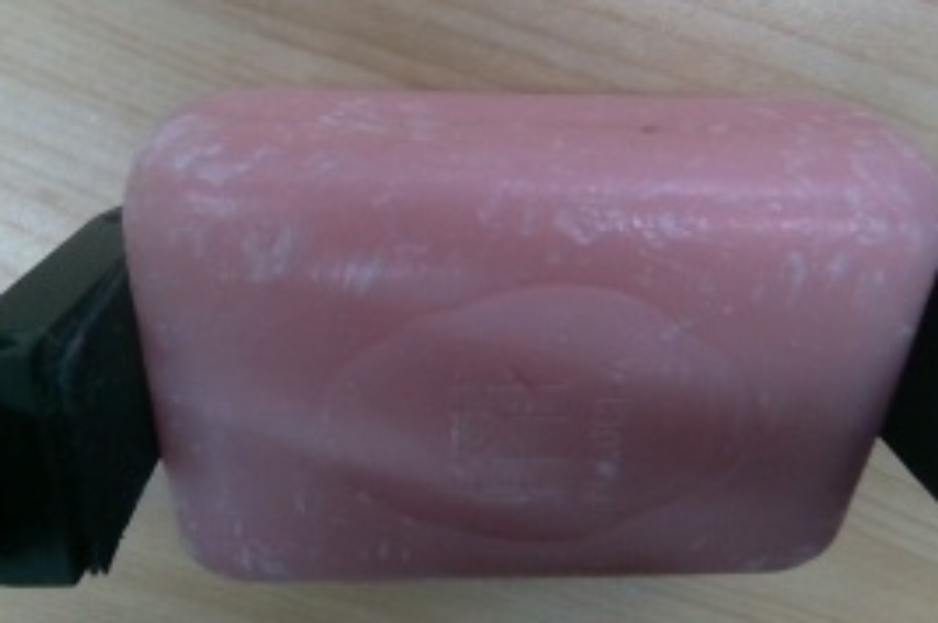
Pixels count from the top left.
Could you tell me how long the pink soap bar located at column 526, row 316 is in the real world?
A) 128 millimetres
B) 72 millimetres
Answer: B
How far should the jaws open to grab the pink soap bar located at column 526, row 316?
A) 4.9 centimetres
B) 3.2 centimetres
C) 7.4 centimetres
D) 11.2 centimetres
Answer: A
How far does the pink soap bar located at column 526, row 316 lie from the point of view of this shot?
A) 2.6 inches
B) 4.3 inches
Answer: A
